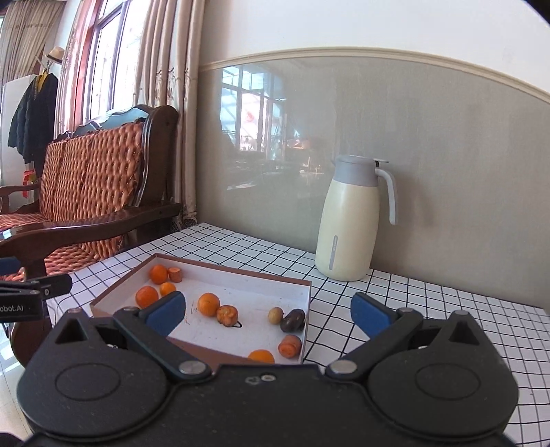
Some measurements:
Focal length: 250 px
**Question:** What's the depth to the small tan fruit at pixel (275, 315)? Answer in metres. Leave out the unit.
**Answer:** 0.414

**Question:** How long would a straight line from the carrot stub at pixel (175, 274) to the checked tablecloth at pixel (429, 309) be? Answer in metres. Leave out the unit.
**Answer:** 0.540

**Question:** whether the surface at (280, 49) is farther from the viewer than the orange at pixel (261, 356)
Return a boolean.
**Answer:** True

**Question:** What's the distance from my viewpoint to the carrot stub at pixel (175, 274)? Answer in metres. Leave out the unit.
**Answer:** 0.496

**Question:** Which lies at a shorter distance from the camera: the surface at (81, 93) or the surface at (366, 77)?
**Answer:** surface at (366, 77)

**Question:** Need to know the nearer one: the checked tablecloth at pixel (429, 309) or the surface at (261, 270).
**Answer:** checked tablecloth at pixel (429, 309)

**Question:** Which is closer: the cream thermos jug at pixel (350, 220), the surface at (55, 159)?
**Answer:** cream thermos jug at pixel (350, 220)

